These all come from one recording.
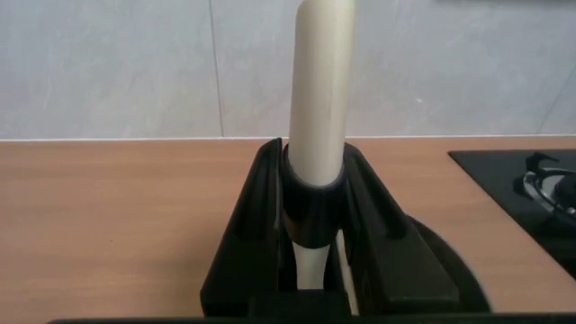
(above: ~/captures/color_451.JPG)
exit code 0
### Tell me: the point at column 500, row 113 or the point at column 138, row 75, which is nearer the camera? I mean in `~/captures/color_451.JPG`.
The point at column 138, row 75

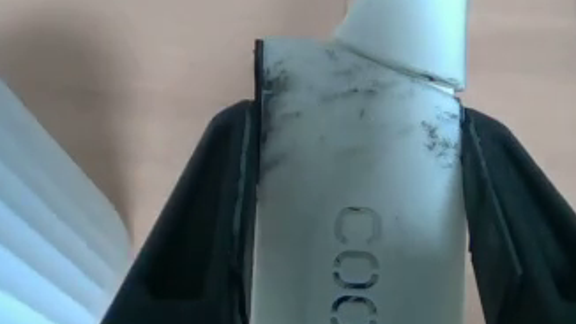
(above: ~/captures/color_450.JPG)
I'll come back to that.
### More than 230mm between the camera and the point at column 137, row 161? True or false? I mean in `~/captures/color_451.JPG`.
True

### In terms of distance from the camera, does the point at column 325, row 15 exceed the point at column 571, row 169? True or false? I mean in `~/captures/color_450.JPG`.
True

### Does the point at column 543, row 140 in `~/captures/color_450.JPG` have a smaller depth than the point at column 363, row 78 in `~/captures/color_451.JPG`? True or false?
True

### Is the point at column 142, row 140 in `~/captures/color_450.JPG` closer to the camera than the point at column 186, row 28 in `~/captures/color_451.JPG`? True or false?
True

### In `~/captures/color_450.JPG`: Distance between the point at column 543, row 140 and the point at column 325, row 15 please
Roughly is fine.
210mm

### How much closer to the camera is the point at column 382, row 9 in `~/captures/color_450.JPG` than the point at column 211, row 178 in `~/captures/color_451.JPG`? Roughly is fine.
407mm

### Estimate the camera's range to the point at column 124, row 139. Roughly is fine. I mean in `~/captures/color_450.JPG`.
471mm

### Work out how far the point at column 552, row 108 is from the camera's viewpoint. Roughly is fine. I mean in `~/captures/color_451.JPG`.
739mm

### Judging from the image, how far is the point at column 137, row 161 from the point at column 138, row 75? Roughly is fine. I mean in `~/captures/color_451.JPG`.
186mm

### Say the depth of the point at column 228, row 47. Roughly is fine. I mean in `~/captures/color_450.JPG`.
501mm

